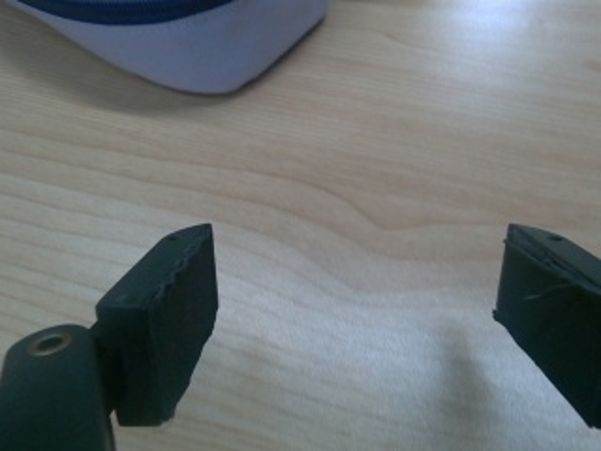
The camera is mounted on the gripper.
Estimate, in the real 3D scene, the distance from the case at (179, 38) to pixel (530, 104). (in cm) Write numbers in words. (Use "not visible" if it's out of view.)
=> Fourteen centimetres.
